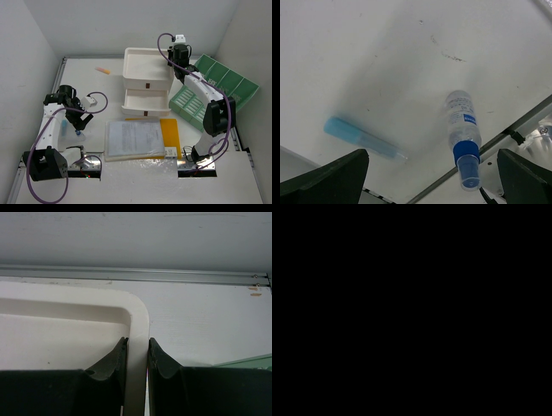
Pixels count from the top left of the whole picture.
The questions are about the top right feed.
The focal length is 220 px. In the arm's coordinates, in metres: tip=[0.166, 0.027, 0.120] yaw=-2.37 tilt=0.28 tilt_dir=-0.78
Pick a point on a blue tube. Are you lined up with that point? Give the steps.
Blue tube: at (361, 138)
Spot straight below the gripper: (436, 81)
Gap right in the picture ≈ -0.102 m
Gap up in the picture ≈ -0.075 m
Picture right, in the arm's axes = (cos(yaw), sin(yaw)) = (cos(-2.37), sin(-2.37)) = (-0.717, -0.697)
Picture up, in the arm's axes = (-sin(yaw), cos(yaw)) = (0.697, -0.717)
Move = gap right × picture right + gap up × picture up = -0.102 × (-0.717, -0.697) + (-0.075) × (0.697, -0.717) = (0.021, 0.125) m
Goal = tip + move = (0.166, 0.027) + (0.021, 0.125) = (0.187, 0.152) m
Length of the move = √(0.021² + 0.125²) = 0.127 m
Lined up (within 0.02 m)? 0.127 ≥ 0.02, so no
